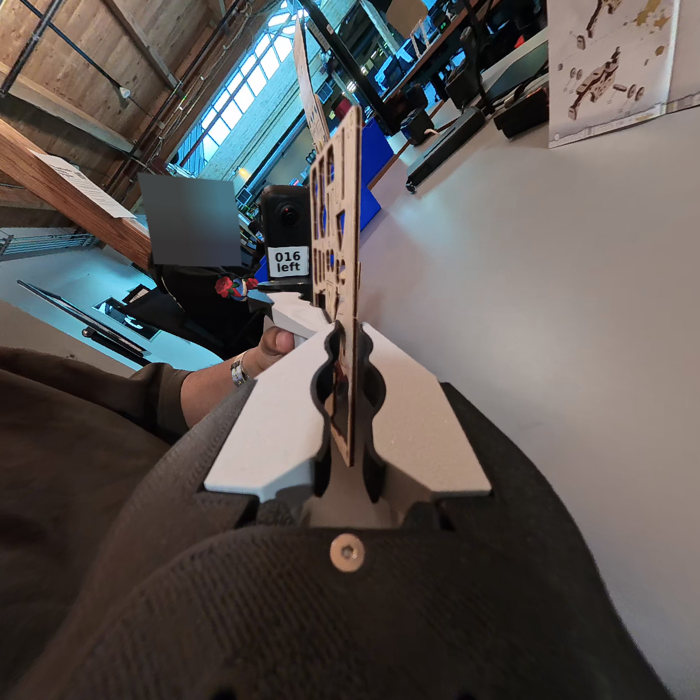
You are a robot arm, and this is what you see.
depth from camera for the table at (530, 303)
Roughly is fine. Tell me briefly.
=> 18cm.
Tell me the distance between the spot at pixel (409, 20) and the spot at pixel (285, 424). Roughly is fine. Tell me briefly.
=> Just about 307cm.
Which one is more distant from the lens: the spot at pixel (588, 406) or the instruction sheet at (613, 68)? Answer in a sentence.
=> That would be the instruction sheet at (613, 68).
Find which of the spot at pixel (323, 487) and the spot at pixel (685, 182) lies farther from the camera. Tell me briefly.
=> the spot at pixel (685, 182)
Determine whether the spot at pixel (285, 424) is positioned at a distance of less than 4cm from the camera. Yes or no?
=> No
